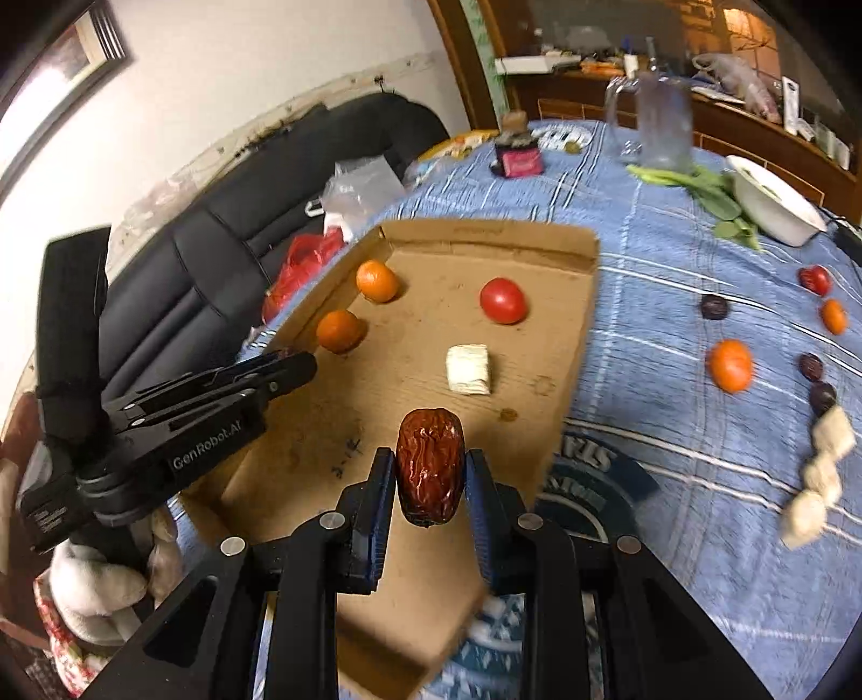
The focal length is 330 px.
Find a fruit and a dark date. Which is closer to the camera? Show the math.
Fruit: pixel (501, 297), depth ≈ 20.6 cm
Dark date: pixel (429, 453), depth ≈ 10.9 cm
Depths: 10.9 < 20.6
Answer: dark date
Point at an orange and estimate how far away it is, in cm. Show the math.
Pixel: (375, 280)
Opposite edges: (360, 265), (393, 298)
Apparent size = √((393 - 360)² + (298 - 265)²) = 47 px
Real size ≈ 3.7 cm
Depth = focal length · real size / apparent size = 330 · 3.7 / 47 = 26.0 cm
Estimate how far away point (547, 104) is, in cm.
79.4
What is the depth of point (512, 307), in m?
0.205
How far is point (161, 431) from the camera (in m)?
0.087
